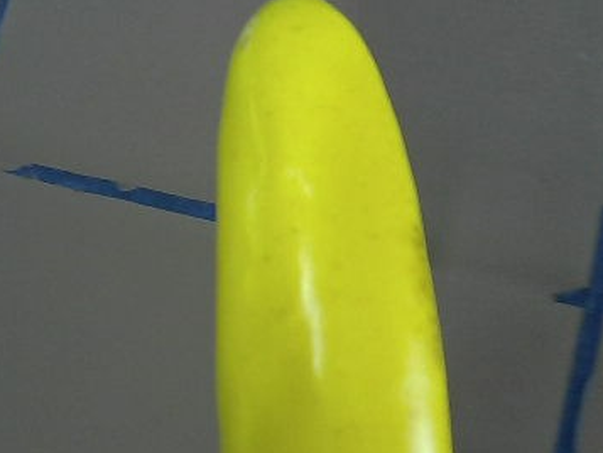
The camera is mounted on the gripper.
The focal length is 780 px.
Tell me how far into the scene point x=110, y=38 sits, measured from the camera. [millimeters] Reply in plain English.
About 484mm.

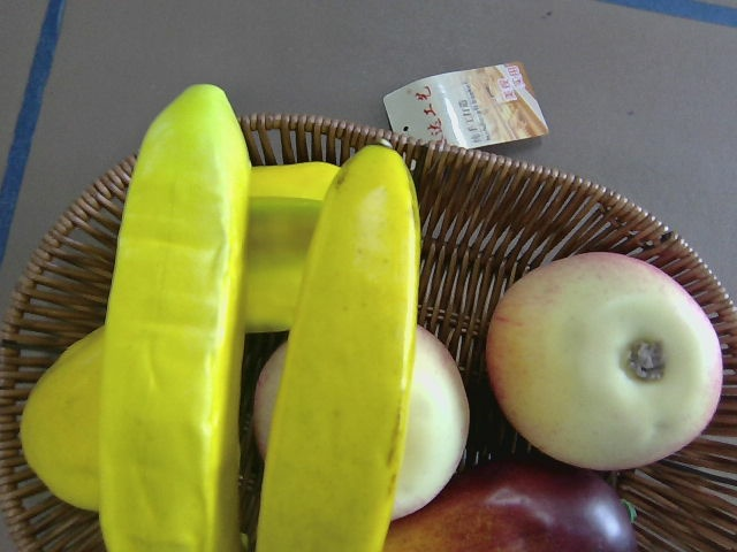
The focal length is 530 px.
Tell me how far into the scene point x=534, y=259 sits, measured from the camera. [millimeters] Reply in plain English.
About 247mm.

